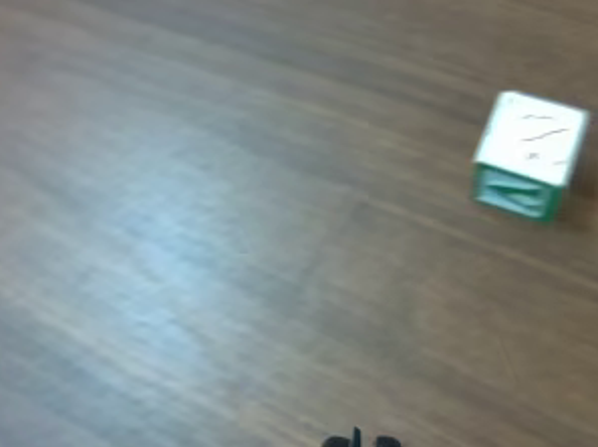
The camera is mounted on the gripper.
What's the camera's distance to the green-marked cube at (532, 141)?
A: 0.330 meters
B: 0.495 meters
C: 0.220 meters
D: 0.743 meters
C
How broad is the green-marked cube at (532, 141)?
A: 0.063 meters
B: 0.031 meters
B
